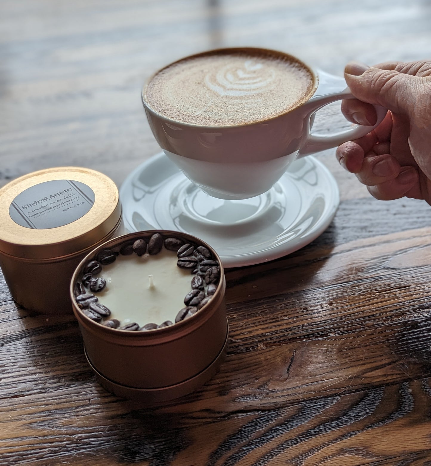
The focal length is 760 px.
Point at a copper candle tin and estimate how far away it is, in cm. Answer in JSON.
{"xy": [156, 347], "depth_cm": 38.3}
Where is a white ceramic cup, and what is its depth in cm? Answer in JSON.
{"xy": [253, 140], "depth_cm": 45.2}
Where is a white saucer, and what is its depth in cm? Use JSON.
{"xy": [239, 217], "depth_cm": 52.6}
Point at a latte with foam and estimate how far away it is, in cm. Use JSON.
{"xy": [229, 87], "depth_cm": 50.3}
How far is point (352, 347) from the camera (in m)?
0.430
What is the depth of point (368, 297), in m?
0.461
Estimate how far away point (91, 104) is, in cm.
68.5
